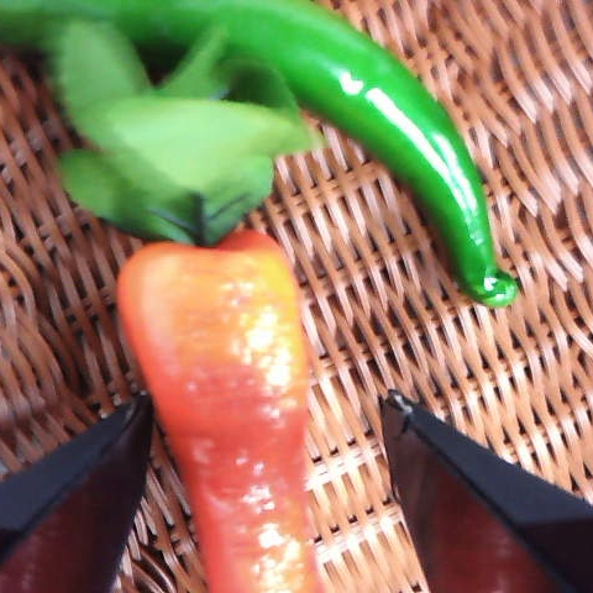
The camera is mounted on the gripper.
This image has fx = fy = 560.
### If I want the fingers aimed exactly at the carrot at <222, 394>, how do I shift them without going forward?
left: 1.0 cm; up: 1.3 cm

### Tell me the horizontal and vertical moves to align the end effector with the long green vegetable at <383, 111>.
right: 2.6 cm; up: 6.5 cm

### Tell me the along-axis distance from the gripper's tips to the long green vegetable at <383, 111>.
3.6 cm

